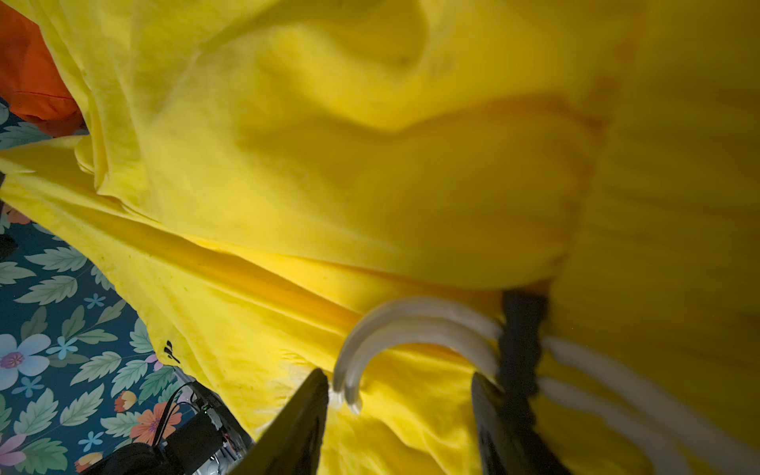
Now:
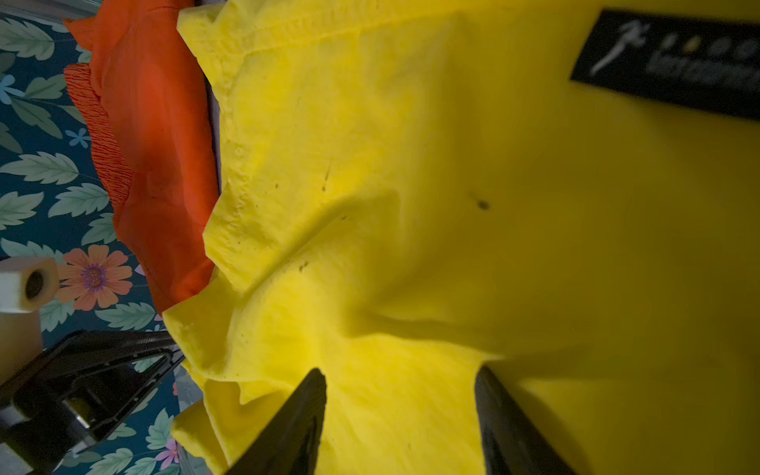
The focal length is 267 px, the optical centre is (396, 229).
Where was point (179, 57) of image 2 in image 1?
out of view
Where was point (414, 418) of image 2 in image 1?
out of view
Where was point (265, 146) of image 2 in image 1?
out of view
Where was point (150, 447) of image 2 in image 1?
[137, 349]
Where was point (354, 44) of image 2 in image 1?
out of view
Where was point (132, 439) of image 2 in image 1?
[116, 341]
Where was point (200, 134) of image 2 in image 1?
out of view
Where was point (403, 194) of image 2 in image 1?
out of view
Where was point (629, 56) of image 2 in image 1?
out of view
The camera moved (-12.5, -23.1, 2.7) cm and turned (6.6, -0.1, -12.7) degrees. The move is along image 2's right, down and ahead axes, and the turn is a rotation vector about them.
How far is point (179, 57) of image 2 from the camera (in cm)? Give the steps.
Match in image 1: out of view, so can't triangulate
Depth by eye: about 18.9 cm
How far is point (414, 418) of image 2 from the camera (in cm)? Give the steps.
Match in image 1: out of view, so can't triangulate
Depth by eye: about 11.3 cm
